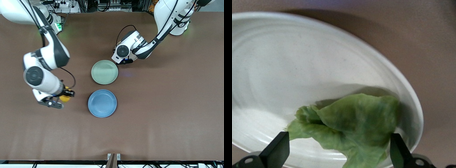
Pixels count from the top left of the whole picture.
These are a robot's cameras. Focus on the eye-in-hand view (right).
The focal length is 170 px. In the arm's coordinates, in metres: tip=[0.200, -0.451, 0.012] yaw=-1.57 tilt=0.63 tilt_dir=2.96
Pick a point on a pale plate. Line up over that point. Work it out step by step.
Pale plate: pixel (274, 69)
Spot straight below the gripper: (340, 141)
Error right in the picture ≈ -0.052 m
Error up in the picture ≈ 0.070 m
Picture right, in the arm's axes = (cos(yaw), sin(yaw)) = (cos(-1.57), sin(-1.57)) = (0.001, -1.000)
Picture up, in the arm's axes = (-sin(yaw), cos(yaw)) = (1.000, 0.001)
Move = error right × picture right + error up × picture up = -0.052 × (0.001, -1.000) + 0.070 × (1.000, 0.001) = (0.070, 0.052) m
Goal = tip + move = (0.200, -0.451) + (0.070, 0.052) = (0.270, -0.399) m
Length of the move = √(0.070² + 0.052²) = 0.087 m
Already lined up (within 0.02 m)? 0.087 ≥ 0.02, so no
